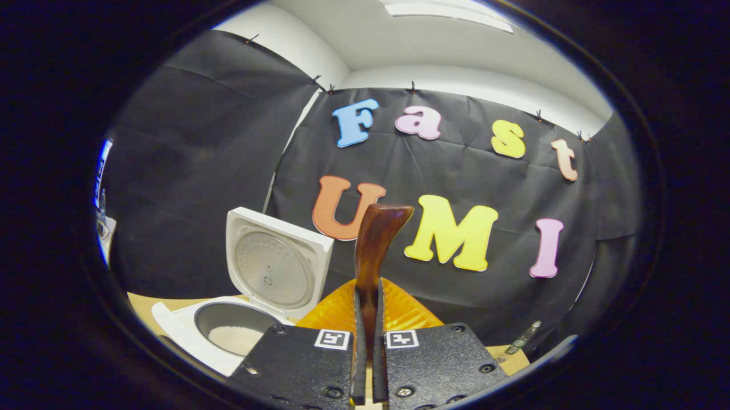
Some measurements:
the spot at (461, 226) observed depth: 26.2 in.
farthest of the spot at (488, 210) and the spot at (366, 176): The spot at (366, 176).
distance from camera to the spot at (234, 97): 20.7 in.
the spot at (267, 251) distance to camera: 11.3 in.
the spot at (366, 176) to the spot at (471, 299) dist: 29.5 in.
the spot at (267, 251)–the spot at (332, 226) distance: 19.4 in.
